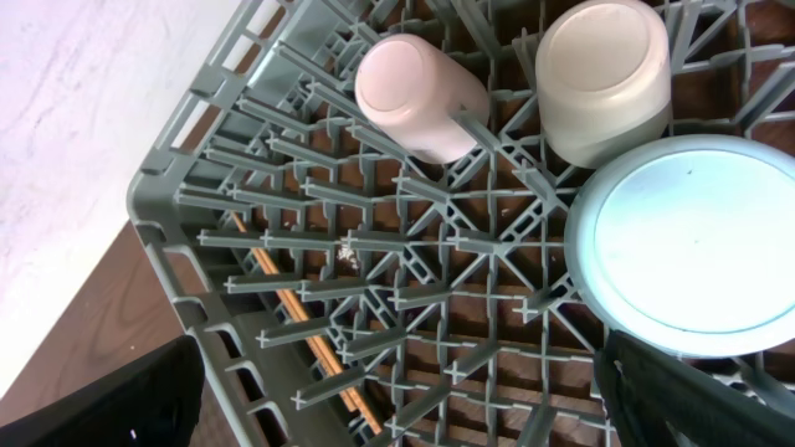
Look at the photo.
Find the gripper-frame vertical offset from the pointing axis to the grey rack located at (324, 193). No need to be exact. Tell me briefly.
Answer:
You'd move 41 mm down.
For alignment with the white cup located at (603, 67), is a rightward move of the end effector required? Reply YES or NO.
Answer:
YES
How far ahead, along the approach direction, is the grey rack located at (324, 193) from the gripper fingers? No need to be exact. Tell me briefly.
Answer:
Around 228 mm forward.
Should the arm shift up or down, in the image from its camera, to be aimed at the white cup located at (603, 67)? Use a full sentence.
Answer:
Go up to aim at the white cup located at (603, 67).
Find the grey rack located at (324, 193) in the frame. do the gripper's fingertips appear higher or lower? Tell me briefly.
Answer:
In the frame, the gripper's fingertips appear lower than the grey rack located at (324, 193).
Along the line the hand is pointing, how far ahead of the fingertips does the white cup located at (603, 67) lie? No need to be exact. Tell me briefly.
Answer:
131 mm in the pointing direction.
